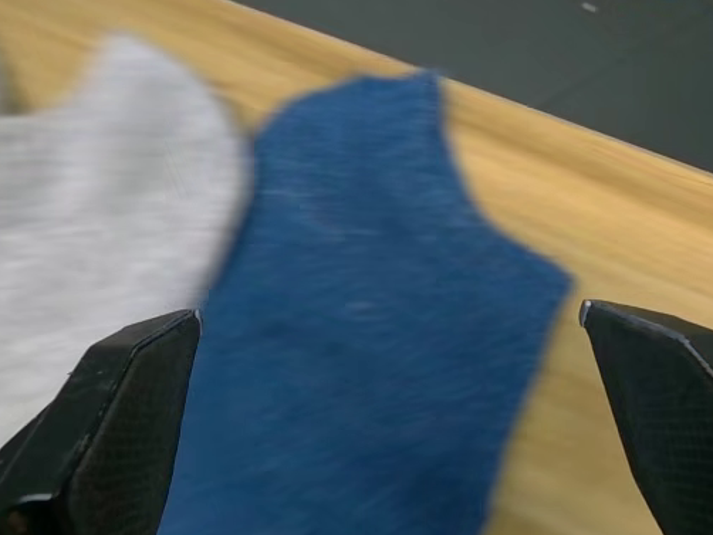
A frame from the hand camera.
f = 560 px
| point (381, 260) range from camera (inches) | 6.5 |
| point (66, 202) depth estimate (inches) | 6.8 |
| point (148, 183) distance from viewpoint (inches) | 6.8 |
